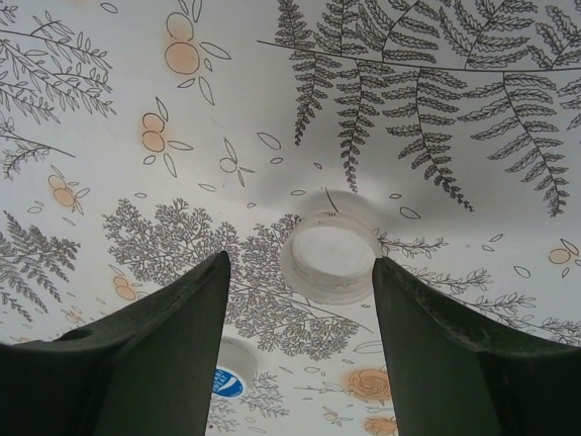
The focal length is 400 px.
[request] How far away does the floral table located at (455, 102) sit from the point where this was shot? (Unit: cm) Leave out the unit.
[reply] 12.5
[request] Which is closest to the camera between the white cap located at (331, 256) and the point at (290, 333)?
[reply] white cap located at (331, 256)
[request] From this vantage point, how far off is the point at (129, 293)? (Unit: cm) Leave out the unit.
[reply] 21.6
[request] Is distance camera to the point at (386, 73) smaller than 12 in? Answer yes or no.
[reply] Yes
